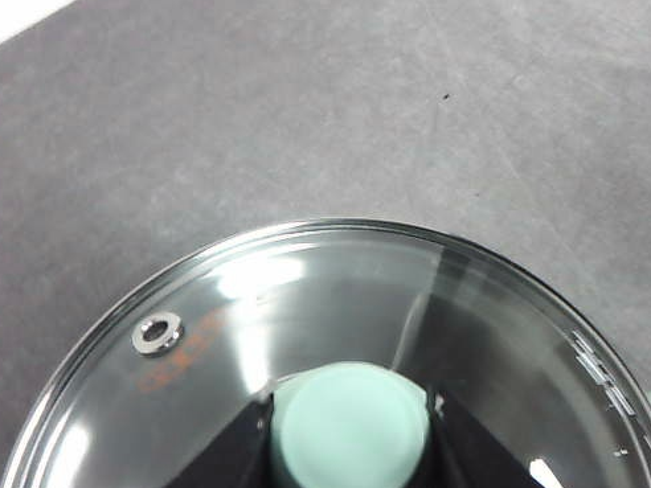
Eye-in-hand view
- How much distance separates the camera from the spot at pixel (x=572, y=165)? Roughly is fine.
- about 0.39 meters
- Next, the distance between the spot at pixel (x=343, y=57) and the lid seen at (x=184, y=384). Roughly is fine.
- about 0.35 meters
